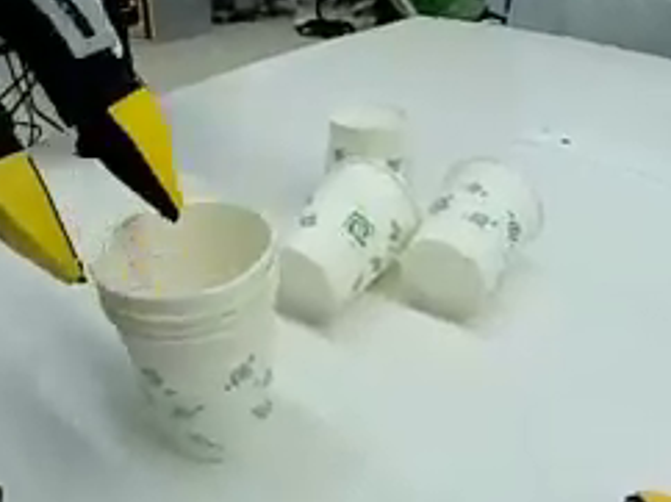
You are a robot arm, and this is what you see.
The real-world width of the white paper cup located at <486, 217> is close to 2.1in.
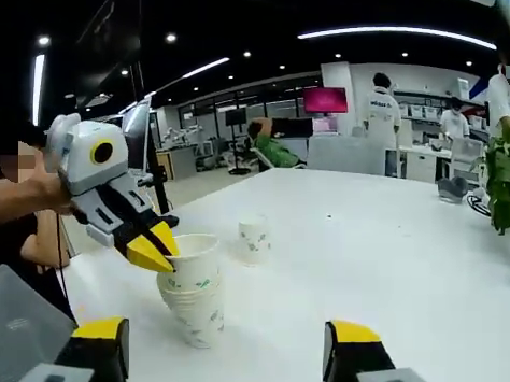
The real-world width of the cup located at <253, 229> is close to 2.2in.
